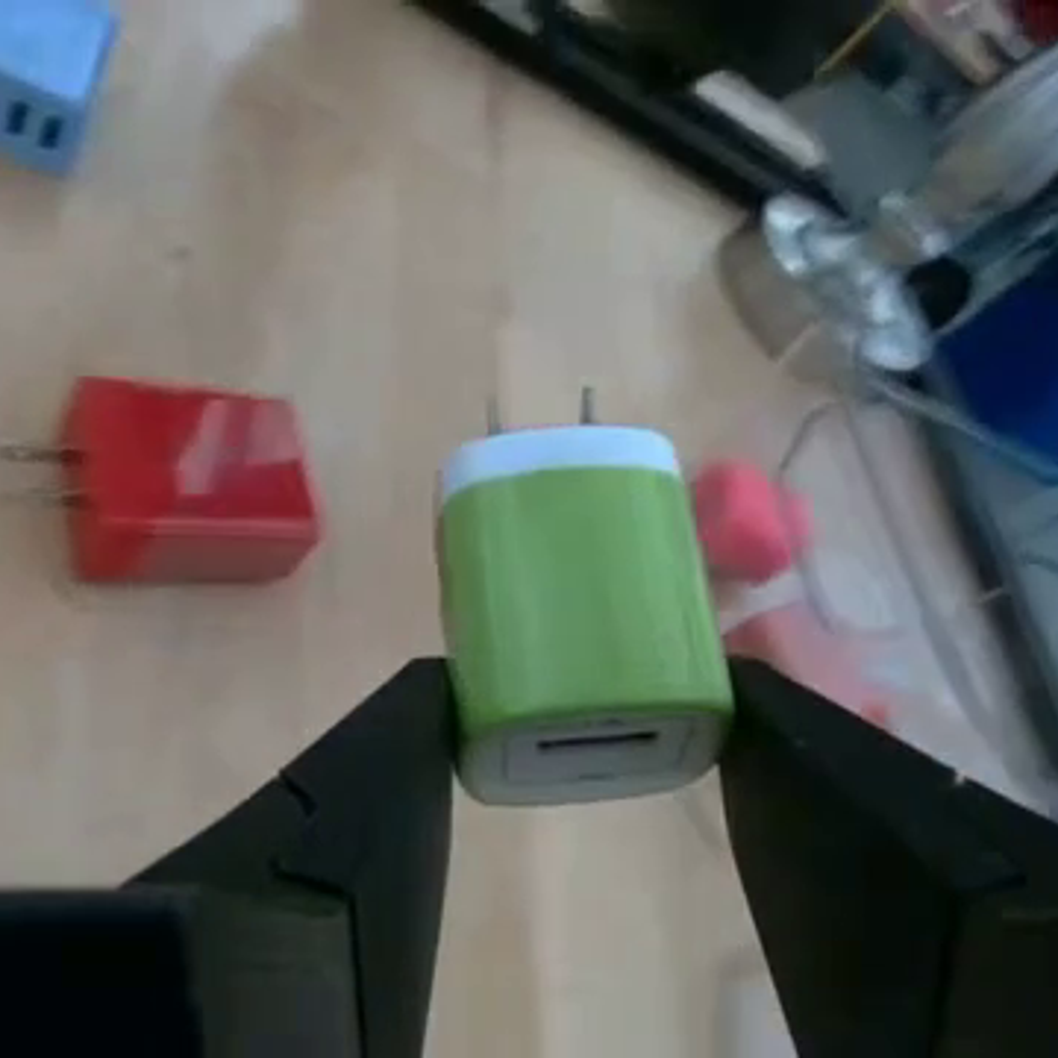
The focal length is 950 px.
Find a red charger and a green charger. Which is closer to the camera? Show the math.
Red charger: at (183, 483), depth ≈ 22.5 cm
Green charger: at (571, 601), depth ≈ 9.4 cm
Compare the depths: 9.4 < 22.5
Answer: green charger
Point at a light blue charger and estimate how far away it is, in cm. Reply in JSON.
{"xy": [16, 69], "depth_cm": 26.1}
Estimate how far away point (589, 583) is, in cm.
9.5
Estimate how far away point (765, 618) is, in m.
0.323
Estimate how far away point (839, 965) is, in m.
0.074
